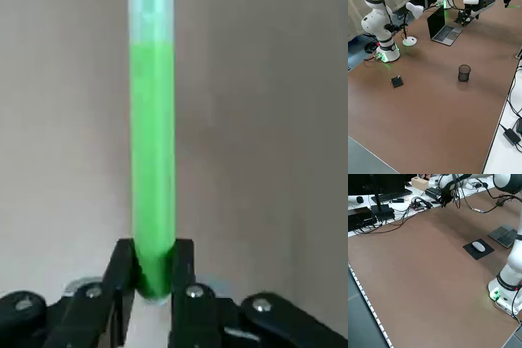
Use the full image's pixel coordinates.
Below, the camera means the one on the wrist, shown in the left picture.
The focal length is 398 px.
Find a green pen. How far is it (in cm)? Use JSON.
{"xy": [152, 107], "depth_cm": 13.5}
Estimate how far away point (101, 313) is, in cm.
10.0
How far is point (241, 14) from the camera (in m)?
0.367
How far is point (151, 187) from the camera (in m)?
0.139
